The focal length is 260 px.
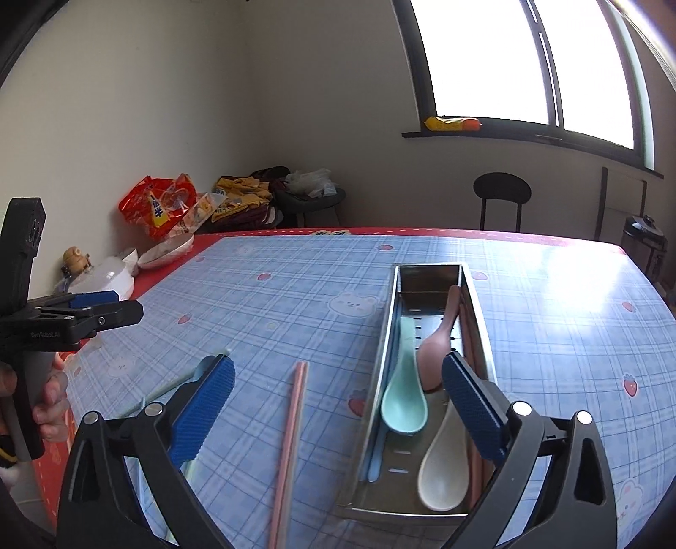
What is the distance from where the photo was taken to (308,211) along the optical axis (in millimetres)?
1095

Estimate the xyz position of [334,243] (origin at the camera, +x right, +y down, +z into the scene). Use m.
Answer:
(-0.004, -0.075, 0.524)

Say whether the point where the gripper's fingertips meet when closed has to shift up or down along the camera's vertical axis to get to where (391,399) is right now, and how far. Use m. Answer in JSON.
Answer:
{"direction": "down", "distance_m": 0.056}

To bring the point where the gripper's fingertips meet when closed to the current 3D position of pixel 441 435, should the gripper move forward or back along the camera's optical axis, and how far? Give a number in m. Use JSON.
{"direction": "forward", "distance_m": 0.024}

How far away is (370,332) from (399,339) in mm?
50

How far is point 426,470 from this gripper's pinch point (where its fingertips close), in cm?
10.9

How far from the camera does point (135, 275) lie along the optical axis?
0.605 meters

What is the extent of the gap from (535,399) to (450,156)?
1.109 meters

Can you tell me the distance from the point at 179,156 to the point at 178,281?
2.222 feet

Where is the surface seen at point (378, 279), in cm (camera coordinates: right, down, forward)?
(6.2, -0.2, 38.2)

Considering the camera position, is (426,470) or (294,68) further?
(294,68)

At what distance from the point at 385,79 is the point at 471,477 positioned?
1328 millimetres

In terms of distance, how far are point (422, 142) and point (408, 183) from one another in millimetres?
209

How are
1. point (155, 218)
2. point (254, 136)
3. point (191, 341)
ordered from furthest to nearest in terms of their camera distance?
point (254, 136), point (155, 218), point (191, 341)

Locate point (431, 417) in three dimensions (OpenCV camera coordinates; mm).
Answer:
(78, 113, 182)

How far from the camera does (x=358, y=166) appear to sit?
1181mm

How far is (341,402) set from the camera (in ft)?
0.705

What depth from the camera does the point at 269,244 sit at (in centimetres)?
59.0

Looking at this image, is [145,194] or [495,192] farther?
[495,192]

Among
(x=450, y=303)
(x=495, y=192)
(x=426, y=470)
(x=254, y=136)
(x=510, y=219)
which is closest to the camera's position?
(x=426, y=470)

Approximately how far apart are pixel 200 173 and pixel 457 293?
110.7 cm

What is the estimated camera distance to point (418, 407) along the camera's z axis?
180mm

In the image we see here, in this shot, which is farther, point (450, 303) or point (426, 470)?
point (450, 303)

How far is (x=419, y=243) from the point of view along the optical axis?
0.462 m

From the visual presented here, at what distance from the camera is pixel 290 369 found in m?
0.261

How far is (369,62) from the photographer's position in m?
0.888

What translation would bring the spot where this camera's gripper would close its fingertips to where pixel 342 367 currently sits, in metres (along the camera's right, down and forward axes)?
(0.005, 0.050, 0.122)
